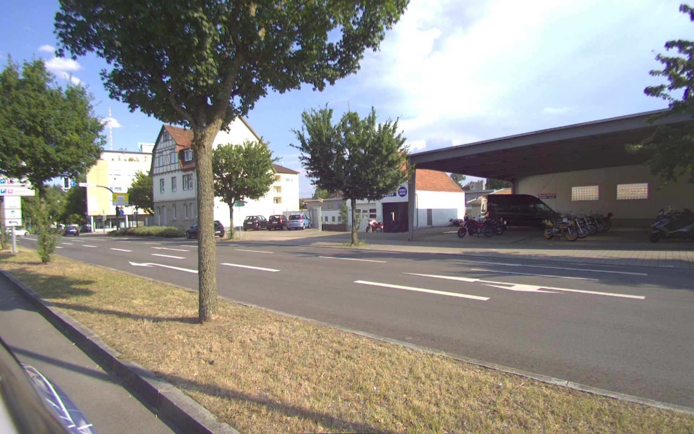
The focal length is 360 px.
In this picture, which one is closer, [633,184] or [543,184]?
[633,184]

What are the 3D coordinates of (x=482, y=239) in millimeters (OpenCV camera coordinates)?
(7839, 1311, 20081)

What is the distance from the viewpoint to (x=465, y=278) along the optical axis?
861 cm

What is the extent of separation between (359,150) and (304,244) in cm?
645

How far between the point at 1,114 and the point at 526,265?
629 inches

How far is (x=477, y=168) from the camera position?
2610cm

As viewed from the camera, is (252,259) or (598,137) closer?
(252,259)

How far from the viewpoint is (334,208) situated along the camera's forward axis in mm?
72295

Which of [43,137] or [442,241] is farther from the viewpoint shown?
[442,241]

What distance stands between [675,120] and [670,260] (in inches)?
234

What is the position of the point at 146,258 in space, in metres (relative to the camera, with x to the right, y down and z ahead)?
(-8.40, 1.76, 15.50)

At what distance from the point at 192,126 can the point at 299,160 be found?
16.4 meters

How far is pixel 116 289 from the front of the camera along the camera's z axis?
7232mm

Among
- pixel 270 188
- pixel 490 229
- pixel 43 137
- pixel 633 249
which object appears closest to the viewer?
pixel 43 137

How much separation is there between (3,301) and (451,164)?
2175 centimetres

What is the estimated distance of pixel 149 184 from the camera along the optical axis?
49791mm

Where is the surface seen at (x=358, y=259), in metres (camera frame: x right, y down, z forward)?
(0.64, 1.59, 13.48)

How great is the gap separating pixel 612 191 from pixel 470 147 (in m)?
20.1

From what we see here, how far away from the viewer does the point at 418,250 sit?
1645 centimetres

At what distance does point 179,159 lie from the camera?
125 feet

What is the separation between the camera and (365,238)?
78.7 feet

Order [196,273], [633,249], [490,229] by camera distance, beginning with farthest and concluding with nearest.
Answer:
1. [490,229]
2. [633,249]
3. [196,273]

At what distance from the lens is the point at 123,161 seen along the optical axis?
229 ft
